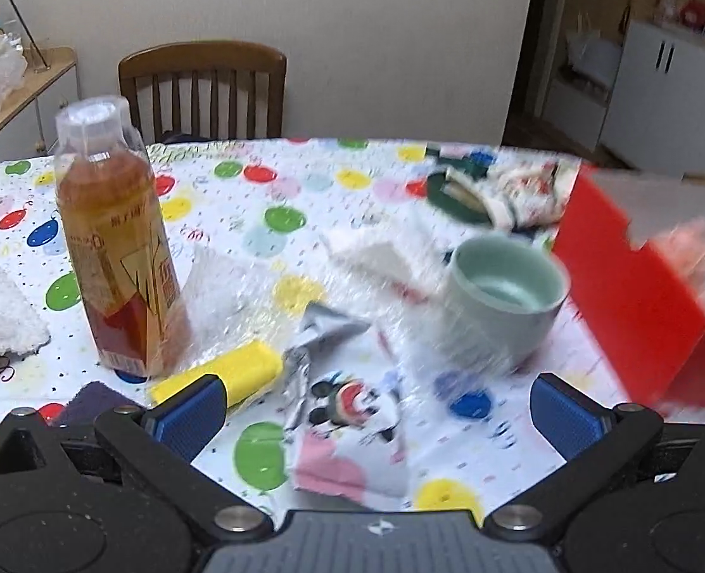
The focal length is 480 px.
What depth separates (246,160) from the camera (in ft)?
1.849

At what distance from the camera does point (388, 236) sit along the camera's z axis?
1.469ft

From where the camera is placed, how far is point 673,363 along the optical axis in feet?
0.849

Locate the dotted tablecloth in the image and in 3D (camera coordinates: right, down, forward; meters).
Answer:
(258,224), at (-0.092, -0.060, 0.454)

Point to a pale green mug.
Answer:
[501,300]

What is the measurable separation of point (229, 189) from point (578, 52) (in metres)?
2.824

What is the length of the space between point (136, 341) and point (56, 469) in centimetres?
22.7

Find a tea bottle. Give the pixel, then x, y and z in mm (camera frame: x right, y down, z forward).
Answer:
(115, 243), at (-130, -22, 236)

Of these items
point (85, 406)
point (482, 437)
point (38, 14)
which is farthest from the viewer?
point (38, 14)

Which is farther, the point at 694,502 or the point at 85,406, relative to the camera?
the point at 85,406

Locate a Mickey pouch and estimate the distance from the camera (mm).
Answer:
[353, 426], 252 mm

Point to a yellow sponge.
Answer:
[232,373]

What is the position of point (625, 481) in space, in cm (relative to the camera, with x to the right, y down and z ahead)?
(4.8, 3.5, 6.9)

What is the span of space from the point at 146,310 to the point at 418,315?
199 millimetres

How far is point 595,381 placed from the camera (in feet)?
1.063

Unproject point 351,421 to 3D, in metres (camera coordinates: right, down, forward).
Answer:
(-0.001, 0.075, 0.256)

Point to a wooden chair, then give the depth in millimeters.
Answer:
(204, 94), 1101 millimeters

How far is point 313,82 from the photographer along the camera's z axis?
3.817 feet

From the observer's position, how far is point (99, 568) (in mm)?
44

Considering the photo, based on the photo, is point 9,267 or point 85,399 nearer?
point 85,399

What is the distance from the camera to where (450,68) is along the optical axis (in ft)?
3.976

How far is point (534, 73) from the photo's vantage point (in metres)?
2.754

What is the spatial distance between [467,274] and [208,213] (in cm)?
27.0
